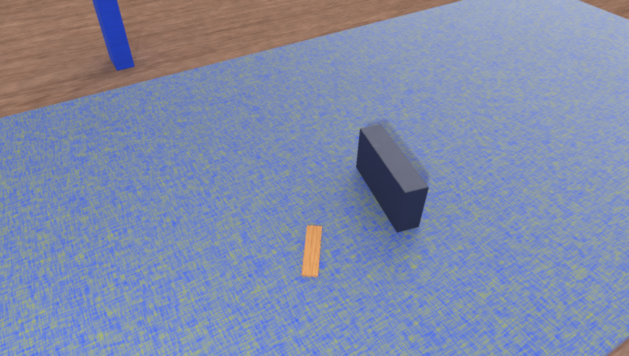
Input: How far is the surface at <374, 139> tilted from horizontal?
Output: roughly 0°
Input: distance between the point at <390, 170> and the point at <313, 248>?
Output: roughly 15.6 centimeters
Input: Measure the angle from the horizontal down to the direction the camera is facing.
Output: roughly 42°
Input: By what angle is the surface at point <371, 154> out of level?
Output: roughly 90°
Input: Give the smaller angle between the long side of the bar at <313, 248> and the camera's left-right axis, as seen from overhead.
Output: roughly 86°
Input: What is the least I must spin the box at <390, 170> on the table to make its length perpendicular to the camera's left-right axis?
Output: roughly 20°
